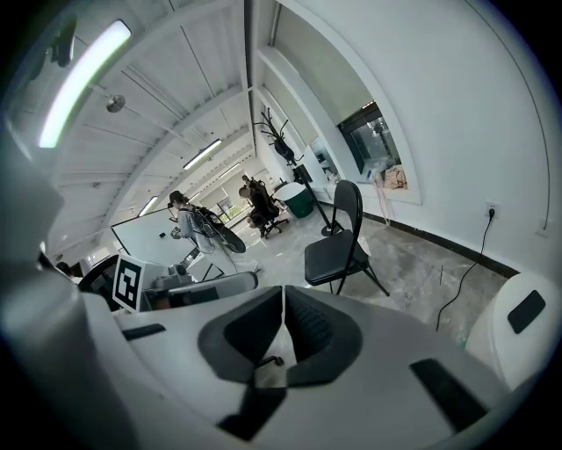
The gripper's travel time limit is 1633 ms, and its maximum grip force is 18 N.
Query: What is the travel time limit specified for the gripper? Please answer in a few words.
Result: 1633 ms
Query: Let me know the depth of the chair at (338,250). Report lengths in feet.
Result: The distance between the lens and the chair at (338,250) is 2.8 ft.
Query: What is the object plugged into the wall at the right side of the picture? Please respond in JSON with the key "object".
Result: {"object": "black power cable"}
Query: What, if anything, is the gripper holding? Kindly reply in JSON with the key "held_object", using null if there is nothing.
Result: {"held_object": null}
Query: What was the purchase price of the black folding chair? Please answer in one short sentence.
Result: The price of the chair cannot be determined from the photo.
